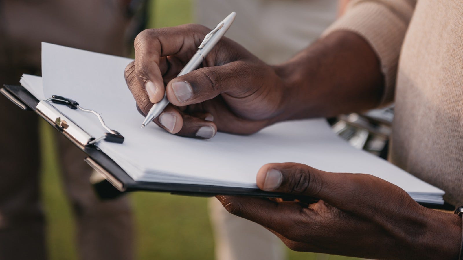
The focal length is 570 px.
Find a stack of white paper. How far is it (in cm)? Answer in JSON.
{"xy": [196, 153], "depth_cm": 43.5}
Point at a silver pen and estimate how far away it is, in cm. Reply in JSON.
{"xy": [193, 62], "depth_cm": 46.6}
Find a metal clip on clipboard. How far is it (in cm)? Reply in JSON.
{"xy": [73, 126], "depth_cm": 41.5}
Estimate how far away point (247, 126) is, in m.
0.537
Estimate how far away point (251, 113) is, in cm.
53.1
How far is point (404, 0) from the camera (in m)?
0.594
